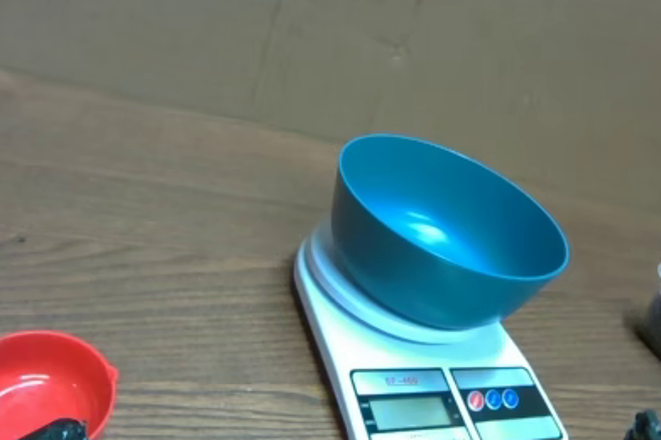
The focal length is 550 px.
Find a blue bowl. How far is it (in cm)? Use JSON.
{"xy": [445, 264], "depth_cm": 30.5}
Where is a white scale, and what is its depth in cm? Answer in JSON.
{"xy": [445, 407], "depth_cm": 33.2}
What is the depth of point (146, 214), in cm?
40.8
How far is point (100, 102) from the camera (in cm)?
52.4
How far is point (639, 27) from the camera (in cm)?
69.6
